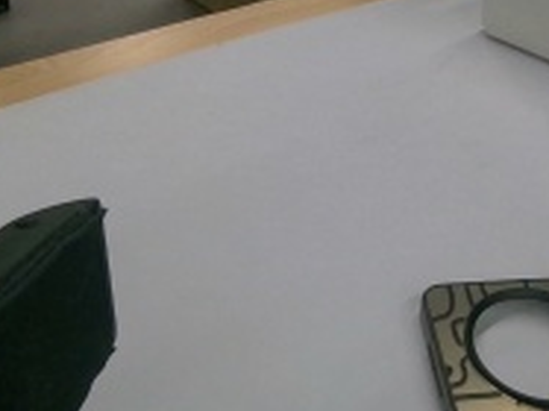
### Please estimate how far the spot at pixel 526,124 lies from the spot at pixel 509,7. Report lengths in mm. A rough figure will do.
112

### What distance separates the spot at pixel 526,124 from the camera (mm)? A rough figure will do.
365

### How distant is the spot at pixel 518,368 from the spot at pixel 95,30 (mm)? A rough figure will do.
1861

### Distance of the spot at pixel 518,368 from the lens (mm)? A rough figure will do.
232

